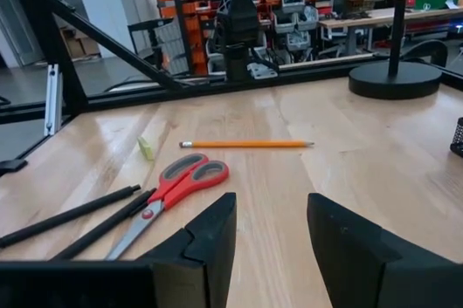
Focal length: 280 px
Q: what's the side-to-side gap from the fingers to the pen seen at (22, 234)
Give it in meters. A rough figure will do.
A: Close to 0.23 m to the left.
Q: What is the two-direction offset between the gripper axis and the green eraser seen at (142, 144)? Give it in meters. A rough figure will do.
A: The sideways and vertical offset from the gripper's axis to the green eraser seen at (142, 144) is 0.15 m to the left and 0.07 m down.
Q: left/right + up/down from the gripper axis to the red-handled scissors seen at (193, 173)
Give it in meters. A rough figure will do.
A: Go 0.07 m to the left and 0.08 m down.
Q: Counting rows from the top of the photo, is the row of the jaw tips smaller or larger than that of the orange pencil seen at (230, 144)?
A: The row number is larger for the jaw tips.
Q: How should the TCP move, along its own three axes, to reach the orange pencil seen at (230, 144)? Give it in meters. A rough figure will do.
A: In the gripper's own frame, the offset from the fingertips to the orange pencil seen at (230, 144) is 0.03 m to the left, 0.07 m down and 0.27 m forward.
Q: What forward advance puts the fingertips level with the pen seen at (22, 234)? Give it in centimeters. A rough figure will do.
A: 13 cm.
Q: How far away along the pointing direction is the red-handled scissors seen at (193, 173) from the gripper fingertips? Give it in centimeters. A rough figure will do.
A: It's 20 cm.
